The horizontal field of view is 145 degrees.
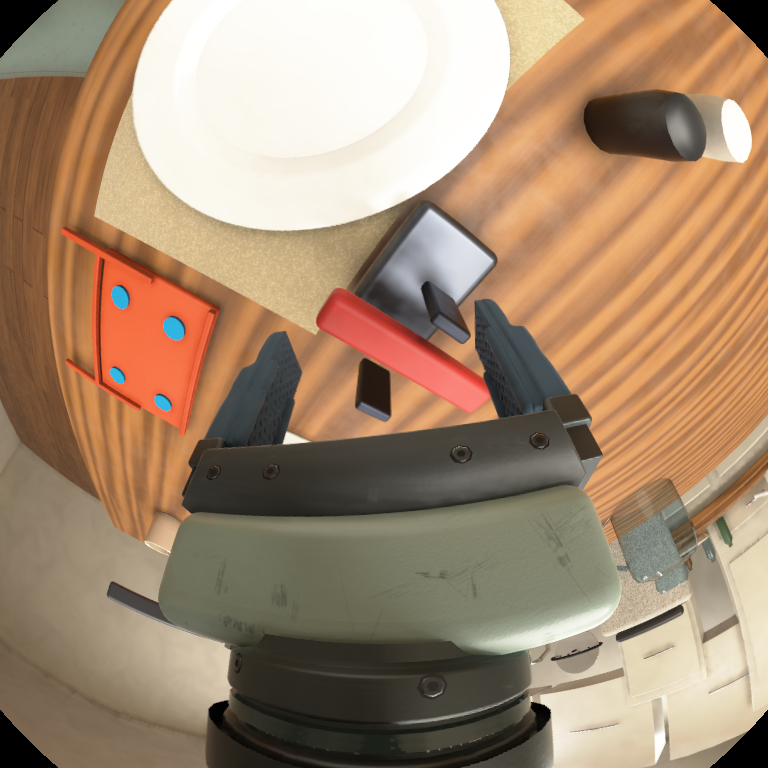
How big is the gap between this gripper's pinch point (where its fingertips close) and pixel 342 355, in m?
0.15

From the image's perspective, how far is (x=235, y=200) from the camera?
0.18m

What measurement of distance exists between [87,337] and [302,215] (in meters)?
0.36

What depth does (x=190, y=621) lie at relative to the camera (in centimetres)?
3.8

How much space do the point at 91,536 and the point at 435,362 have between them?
15.861 ft

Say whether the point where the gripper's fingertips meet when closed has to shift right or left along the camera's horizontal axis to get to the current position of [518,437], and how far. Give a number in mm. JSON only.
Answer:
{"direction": "right", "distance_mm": 30}

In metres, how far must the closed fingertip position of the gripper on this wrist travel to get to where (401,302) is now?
0.10

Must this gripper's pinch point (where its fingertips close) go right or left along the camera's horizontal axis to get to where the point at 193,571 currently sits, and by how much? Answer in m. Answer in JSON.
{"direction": "left", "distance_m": 0.038}

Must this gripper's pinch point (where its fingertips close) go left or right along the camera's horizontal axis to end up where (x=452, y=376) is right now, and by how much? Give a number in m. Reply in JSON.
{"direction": "right", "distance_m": 0.049}

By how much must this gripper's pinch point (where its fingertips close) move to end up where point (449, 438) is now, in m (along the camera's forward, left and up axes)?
(-0.087, -0.015, -0.035)

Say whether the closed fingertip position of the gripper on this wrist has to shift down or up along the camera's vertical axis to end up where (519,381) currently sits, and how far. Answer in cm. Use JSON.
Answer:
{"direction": "down", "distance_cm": 2.3}

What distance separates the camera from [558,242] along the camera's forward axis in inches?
8.71

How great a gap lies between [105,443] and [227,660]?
421.7 cm

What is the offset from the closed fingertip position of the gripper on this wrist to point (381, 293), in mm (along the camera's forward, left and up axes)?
(79, 1, 47)

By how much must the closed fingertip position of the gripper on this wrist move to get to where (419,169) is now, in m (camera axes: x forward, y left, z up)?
(0.025, -0.026, 0.129)

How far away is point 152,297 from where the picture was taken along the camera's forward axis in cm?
23.9

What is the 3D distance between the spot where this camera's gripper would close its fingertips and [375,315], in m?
0.04

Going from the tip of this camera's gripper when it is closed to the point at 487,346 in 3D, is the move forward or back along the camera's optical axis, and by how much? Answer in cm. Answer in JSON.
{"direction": "back", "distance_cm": 2.7}

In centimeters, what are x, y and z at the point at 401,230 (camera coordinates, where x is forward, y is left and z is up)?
(20.3, -1.3, 11.3)

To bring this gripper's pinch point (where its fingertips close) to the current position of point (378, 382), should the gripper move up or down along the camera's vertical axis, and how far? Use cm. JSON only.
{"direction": "down", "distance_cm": 2.2}
